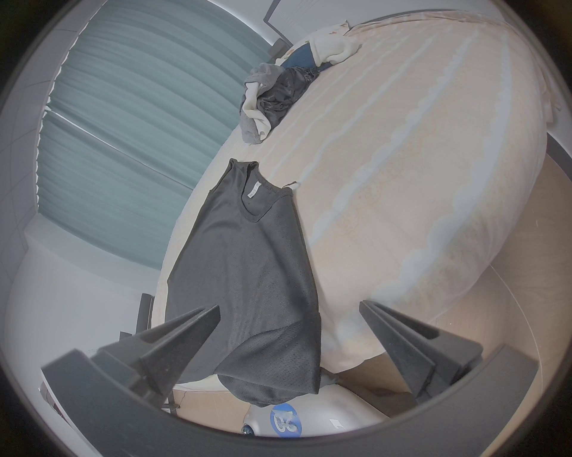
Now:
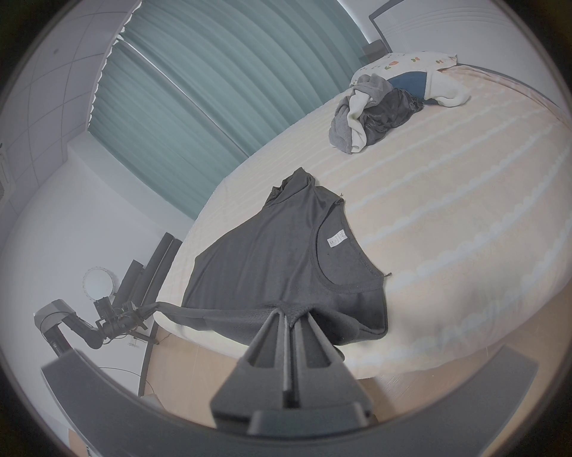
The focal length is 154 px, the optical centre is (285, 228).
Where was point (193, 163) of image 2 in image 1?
[144, 214]
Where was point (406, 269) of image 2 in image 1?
[321, 210]
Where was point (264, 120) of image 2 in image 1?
[197, 149]
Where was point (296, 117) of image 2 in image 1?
[225, 136]
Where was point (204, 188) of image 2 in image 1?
[164, 236]
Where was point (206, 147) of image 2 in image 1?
[151, 194]
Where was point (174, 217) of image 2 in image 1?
[145, 275]
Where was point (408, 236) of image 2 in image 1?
[315, 178]
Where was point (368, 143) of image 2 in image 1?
[273, 125]
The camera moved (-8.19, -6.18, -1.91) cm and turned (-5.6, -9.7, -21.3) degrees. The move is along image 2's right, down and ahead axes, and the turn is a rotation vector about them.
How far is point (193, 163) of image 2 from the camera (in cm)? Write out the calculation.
In image 1: (144, 214)
Lens distortion: too large to triangulate
Depth by eye ≈ 170.3 cm
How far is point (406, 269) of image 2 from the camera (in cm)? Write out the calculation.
In image 1: (321, 210)
Lens distortion: too large to triangulate
Depth by eye ≈ 15.4 cm
